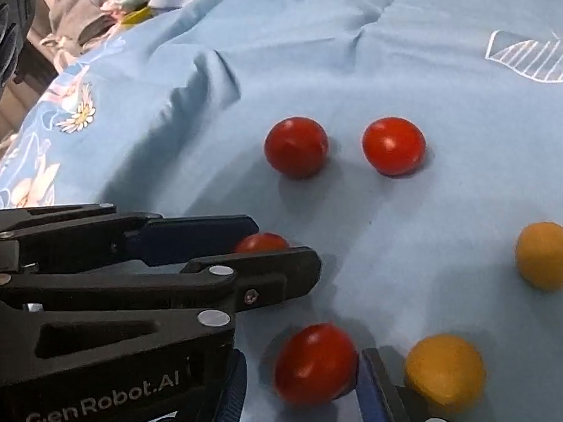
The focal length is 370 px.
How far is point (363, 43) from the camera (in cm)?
20.3
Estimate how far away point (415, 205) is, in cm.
15.9
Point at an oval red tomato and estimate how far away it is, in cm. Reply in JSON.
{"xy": [317, 364], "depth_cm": 10.9}
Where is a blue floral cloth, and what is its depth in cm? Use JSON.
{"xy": [562, 97], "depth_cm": 16.0}
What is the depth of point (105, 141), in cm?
25.4
